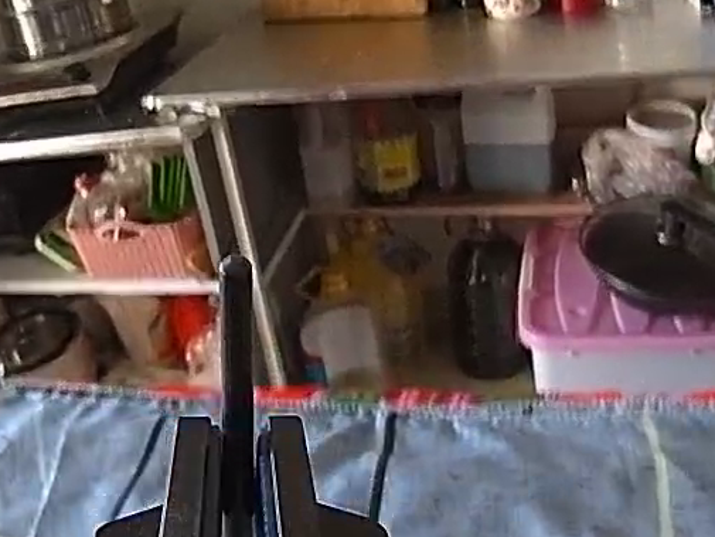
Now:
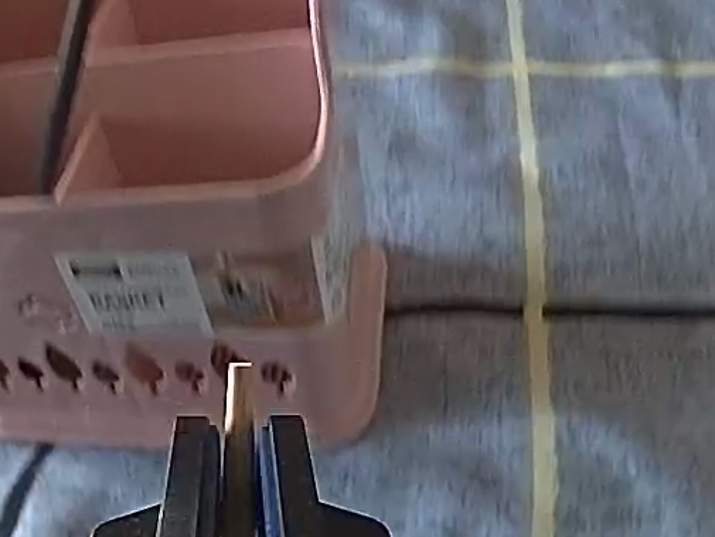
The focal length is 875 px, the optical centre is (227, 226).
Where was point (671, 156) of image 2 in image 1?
out of view
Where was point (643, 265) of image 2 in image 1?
out of view
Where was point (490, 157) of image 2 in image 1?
out of view
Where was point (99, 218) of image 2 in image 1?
out of view
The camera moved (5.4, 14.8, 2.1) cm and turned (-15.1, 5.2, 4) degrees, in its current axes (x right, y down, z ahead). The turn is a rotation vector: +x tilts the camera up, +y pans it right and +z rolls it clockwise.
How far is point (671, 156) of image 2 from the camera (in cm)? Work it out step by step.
In image 1: out of view, so can't triangulate
Depth ≈ 33.0 cm
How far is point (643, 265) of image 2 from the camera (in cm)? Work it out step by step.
In image 1: out of view, so can't triangulate
Depth ≈ 29.2 cm
